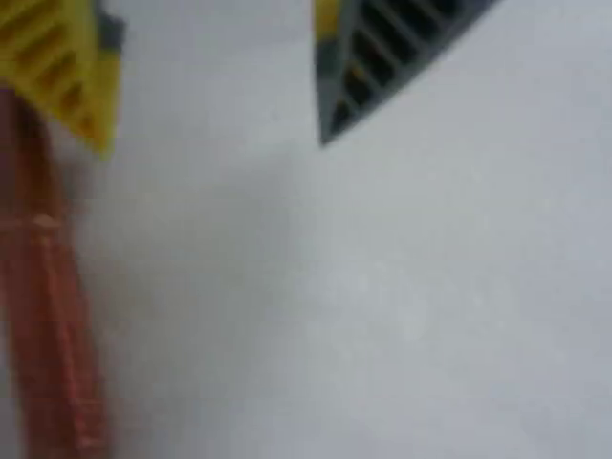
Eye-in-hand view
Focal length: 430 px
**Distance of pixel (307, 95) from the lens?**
Around 13.8 cm

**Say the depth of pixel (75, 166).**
Around 15.0 cm

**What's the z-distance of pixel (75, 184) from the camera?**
Around 15.2 cm

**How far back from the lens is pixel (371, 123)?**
Around 14.1 cm

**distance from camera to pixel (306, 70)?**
Around 13.5 cm

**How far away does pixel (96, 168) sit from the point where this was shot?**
Around 14.9 cm

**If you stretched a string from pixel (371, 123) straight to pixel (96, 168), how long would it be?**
Around 9.5 cm

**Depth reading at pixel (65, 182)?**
Around 15.2 cm

